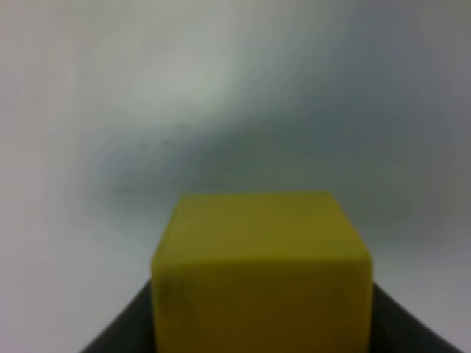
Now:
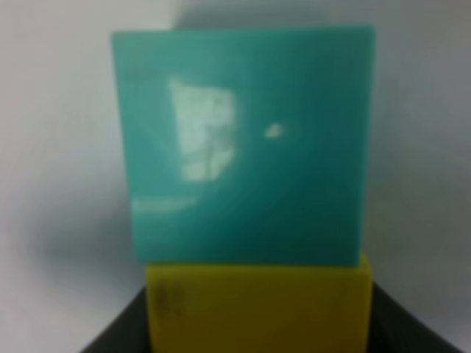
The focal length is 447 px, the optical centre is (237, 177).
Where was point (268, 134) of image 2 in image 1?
out of view
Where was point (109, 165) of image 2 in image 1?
out of view
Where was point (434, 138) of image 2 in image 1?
out of view
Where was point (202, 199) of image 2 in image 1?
out of view
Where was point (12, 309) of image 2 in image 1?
out of view
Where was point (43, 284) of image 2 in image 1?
out of view
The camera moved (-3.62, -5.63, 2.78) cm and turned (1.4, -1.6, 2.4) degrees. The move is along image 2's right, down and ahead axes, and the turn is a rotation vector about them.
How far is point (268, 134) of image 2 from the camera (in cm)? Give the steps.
Match in image 1: out of view, so can't triangulate
Depth ≈ 7.8 cm
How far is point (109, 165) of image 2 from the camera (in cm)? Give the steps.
Match in image 1: out of view, so can't triangulate
Depth ≈ 11.8 cm
